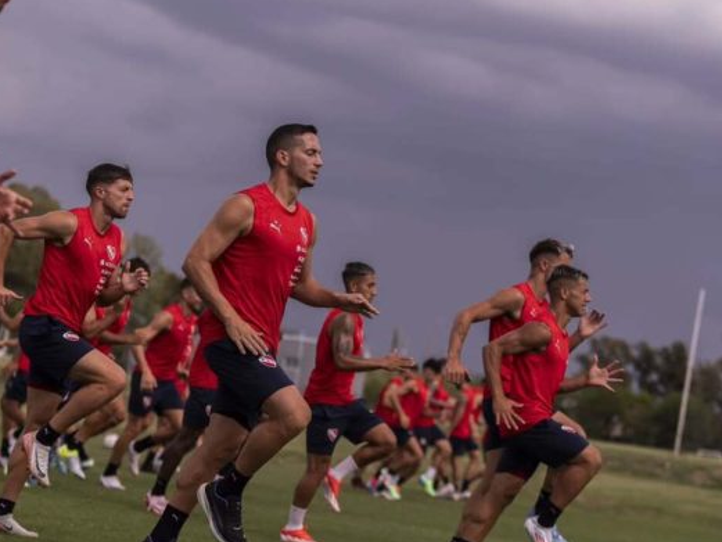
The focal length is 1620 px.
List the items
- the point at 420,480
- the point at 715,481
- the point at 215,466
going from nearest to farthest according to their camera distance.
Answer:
the point at 215,466, the point at 420,480, the point at 715,481

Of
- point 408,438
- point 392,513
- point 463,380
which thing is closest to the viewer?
point 463,380

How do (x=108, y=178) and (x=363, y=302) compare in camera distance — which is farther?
(x=108, y=178)

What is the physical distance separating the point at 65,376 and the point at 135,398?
359 inches

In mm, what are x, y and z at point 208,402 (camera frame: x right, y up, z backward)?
(-1610, -1391, -17077)

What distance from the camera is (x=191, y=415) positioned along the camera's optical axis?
17.1 metres

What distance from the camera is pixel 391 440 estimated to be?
18383 millimetres

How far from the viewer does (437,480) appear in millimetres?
31026

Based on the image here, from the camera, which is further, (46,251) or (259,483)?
(259,483)

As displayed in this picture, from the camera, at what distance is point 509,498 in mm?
12338

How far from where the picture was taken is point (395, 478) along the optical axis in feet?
89.4

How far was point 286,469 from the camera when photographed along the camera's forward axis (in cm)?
3408

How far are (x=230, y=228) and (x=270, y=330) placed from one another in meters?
0.71

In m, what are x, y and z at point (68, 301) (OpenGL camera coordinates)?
(-2.29, -0.24, -12.63)

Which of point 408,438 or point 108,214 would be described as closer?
point 108,214

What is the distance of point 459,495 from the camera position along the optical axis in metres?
29.7

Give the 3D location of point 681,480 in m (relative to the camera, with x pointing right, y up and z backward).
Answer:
(9.10, -5.95, -46.12)

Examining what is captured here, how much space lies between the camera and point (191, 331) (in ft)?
70.4

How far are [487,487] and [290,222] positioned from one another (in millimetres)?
3445

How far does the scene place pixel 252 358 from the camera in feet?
31.9

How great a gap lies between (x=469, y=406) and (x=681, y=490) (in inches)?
467

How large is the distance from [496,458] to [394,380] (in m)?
14.4

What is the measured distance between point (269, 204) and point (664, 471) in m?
38.3
